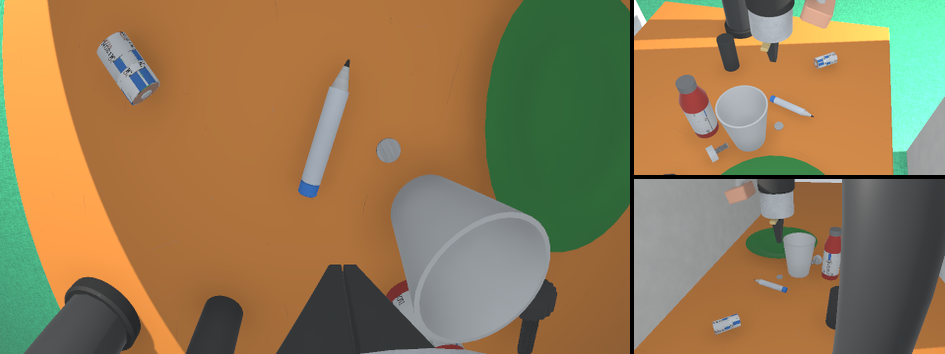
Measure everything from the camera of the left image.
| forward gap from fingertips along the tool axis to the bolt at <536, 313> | 9.3 cm |
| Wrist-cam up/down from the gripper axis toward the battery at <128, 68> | Up |
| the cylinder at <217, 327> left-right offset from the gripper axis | Left 8.6 cm |
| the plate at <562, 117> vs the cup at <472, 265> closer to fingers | The cup |
